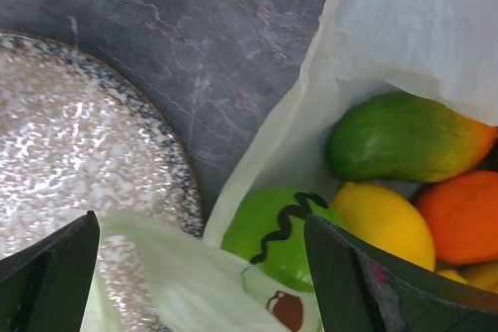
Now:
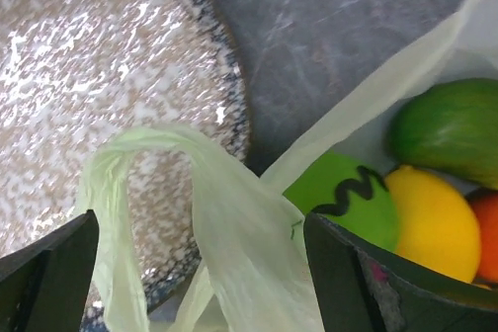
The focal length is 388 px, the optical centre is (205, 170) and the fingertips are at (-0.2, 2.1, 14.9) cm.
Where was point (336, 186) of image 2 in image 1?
[278, 214]
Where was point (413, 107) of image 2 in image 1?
[337, 131]
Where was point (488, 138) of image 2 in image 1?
[404, 142]
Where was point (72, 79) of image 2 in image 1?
[33, 180]
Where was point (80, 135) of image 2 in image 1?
[52, 227]
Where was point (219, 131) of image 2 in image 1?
[172, 191]
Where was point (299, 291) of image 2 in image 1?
out of view
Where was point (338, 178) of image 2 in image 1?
[278, 207]
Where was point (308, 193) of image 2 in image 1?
[253, 227]
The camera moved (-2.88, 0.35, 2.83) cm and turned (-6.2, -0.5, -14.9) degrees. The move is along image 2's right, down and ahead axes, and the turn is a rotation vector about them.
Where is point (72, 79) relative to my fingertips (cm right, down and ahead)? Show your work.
Same point in image 1: (33, 180)
Lens distortion: small
Without the rotation = (33, 180) rotated by (6.2, 0.5, 14.9) degrees = (44, 94)
Parallax in x = 44 - 72 = -28 px
Pixels from centre = 44 - 205 = -161 px
Depth = (focal length * move right - pixels from centre * move ahead) / parallax = (388 * (-2.88) - (-161) * 2.83) / (-28) = (-1117.44 - (-455.63)) / (-28) = -661.81 / (-28) = 23.6 cm
Right of the camera = (x - centre x) * depth / focal length = (72 - 205) * 23.6 / 388 = -8.1 cm
Down from the camera = (y - centre y) * depth / focal length = (79 - 170) * 23.6 / 388 = -5.5 cm
From the fingertips = (right, down, depth) - fingertips = (-8.1, -5.5, 23.6) - (-0.2, 2.1, 14.9) = (-7.9, -7.6, 8.7) cm
Between the fingers? no
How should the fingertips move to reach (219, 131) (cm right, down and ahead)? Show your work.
Same point in image 1: (172, 191)
Lens distortion: small
Without the rotation = (172, 191) rotated by (6.2, 0.5, 14.9) degrees = (176, 141)
Parallax in x = 176 - 219 = -43 px
Pixels from centre = 176 - 205 = -29 px
Depth = (focal length * move right - pixels from centre * move ahead) / parallax = (388 * (-2.88) - (-29) * 2.83) / (-43) = (-1117.44 - (-82.07)) / (-43) = -1035.37 / (-43) = 24.1 cm
Right of the camera = (x - centre x) * depth / focal length = (219 - 205) * 24.1 / 388 = 0.9 cm
Down from the camera = (y - centre y) * depth / focal length = (131 - 170) * 24.1 / 388 = -2.4 cm
From the fingertips = (right, down, depth) - fingertips = (0.9, -2.4, 24.1) - (-0.2, 2.1, 14.9) = (1.1, -4.5, 9.2) cm
Between the fingers? no
